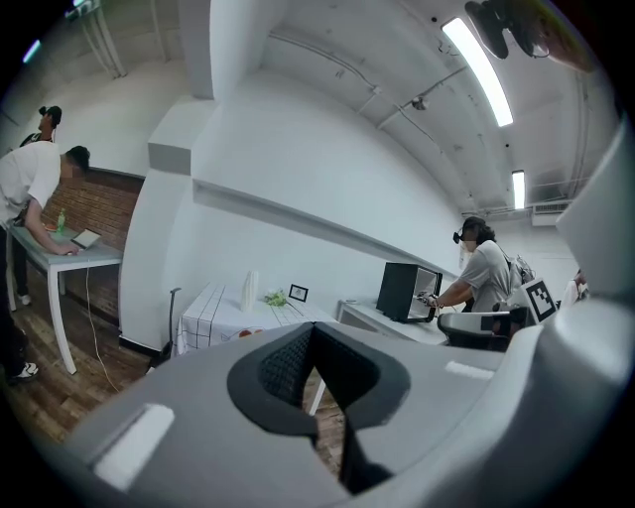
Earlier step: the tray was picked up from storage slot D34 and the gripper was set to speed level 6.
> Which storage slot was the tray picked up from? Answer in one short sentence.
The tray was picked up from storage slot D34.
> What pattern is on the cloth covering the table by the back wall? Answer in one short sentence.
The white cloth has thin dark lines that cross in a grid.
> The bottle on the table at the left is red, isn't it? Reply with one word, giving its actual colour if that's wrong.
Green
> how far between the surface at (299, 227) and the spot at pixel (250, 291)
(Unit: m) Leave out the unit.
0.8
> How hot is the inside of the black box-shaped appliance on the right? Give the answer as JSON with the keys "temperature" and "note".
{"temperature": null, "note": "The photo can't show how hot it is inside."}
